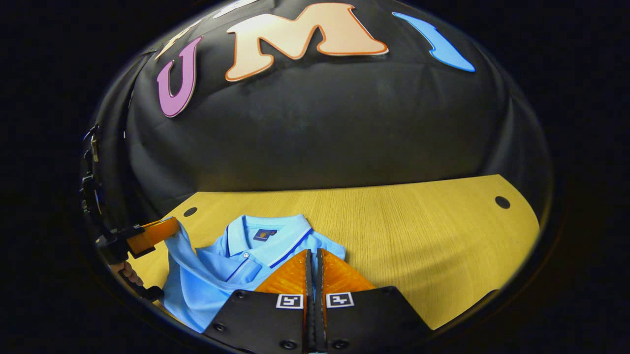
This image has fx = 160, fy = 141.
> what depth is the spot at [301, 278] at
8.9cm or so.
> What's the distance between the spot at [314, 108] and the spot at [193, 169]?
Estimated: 43.1cm.
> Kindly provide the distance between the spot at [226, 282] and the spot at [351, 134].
36.4cm
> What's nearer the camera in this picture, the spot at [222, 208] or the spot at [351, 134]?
The spot at [351, 134] sits closer.
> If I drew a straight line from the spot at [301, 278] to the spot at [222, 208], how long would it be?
Straight line: 37.9cm.
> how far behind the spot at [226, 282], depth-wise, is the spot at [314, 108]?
Roughly 13.1cm.
